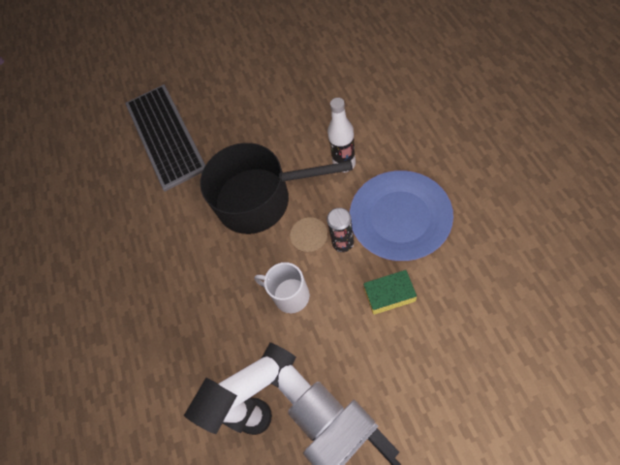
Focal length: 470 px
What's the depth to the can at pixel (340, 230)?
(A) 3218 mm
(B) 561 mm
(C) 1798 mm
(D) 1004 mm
D

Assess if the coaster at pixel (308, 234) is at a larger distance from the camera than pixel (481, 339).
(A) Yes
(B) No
A

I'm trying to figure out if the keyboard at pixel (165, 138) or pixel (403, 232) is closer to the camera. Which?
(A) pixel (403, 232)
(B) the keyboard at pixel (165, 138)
A

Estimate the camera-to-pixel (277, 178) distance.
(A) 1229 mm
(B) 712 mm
A

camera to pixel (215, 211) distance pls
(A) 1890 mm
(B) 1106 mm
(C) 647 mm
B

